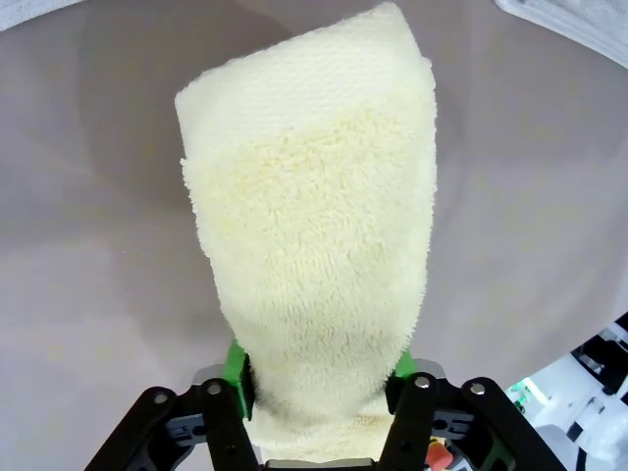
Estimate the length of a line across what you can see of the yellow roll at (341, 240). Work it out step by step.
Actual span ≈ 7.0 cm
Edge pixels: (213, 272), (432, 218)
Apparent span = √((432 − 213)² + (272 − 218)²) = 226 px
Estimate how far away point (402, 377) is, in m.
0.112
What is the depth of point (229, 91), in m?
0.083
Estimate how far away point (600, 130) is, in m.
0.210
